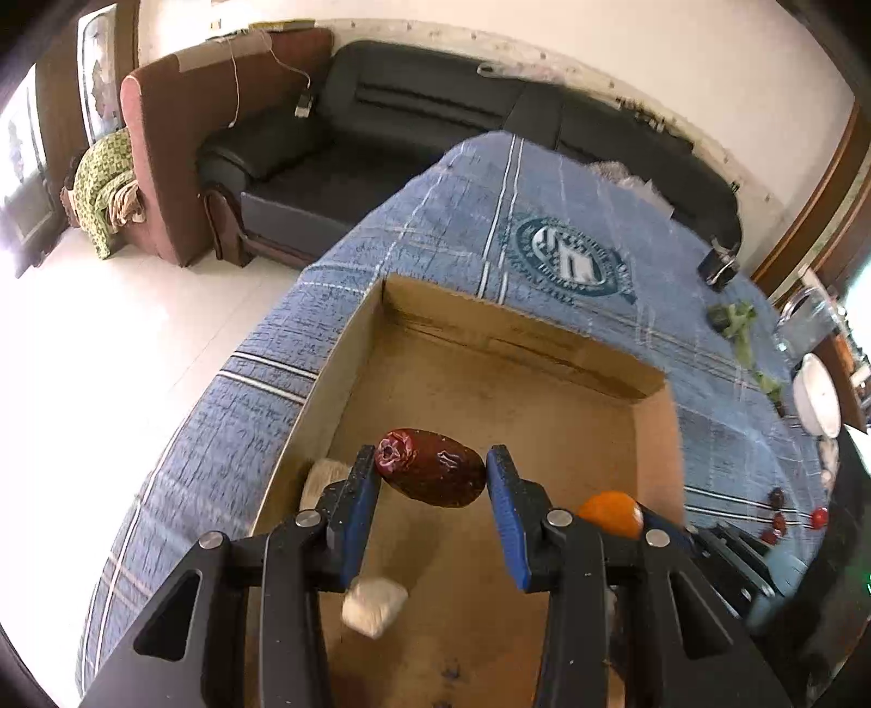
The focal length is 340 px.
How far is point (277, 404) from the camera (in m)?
0.160
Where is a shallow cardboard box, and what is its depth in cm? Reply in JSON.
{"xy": [585, 419], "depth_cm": 19.8}
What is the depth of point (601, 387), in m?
0.208
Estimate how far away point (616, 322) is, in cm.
25.8
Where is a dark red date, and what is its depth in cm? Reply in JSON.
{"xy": [428, 465], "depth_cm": 10.6}
